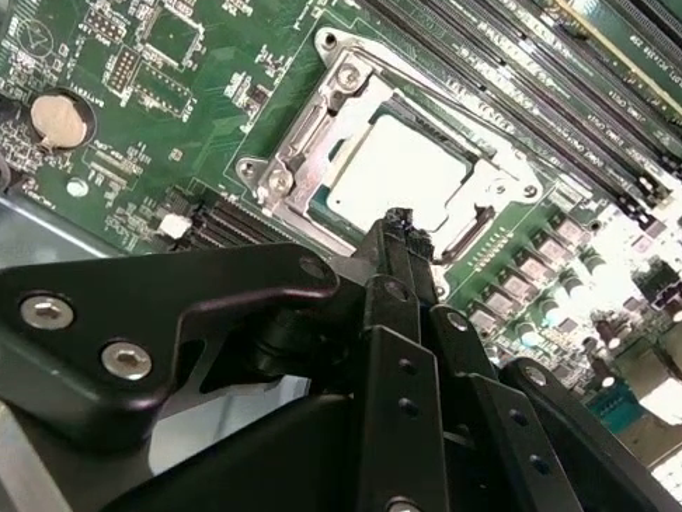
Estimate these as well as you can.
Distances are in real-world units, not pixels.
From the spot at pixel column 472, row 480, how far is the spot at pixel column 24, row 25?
20.7 centimeters.

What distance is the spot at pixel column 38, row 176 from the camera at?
22.3 centimeters.

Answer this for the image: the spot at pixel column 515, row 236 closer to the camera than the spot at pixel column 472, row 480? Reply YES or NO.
NO.

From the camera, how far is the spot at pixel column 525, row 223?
22.3 centimeters.

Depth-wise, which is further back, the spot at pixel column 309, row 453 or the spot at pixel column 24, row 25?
The spot at pixel column 24, row 25.

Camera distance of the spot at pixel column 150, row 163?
21.8 centimeters.

